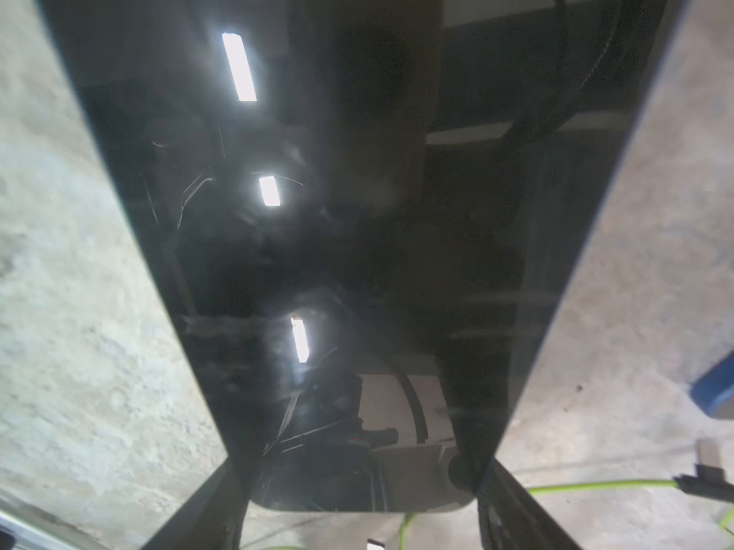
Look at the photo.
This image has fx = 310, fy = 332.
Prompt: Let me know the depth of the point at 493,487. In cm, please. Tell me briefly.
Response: The point at 493,487 sits about 7.7 cm away.

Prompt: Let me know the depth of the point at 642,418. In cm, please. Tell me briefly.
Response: The point at 642,418 sits about 11.1 cm away.

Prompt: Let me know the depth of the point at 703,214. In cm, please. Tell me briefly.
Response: The point at 703,214 sits about 6.5 cm away.

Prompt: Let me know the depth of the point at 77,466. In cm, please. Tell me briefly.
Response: The point at 77,466 sits about 9.8 cm away.

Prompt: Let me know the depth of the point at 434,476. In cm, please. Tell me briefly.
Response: The point at 434,476 sits about 8.8 cm away.

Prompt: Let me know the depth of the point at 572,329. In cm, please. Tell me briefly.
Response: The point at 572,329 sits about 8.1 cm away.

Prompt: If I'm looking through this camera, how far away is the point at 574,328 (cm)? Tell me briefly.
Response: I'd estimate 8.1 cm.

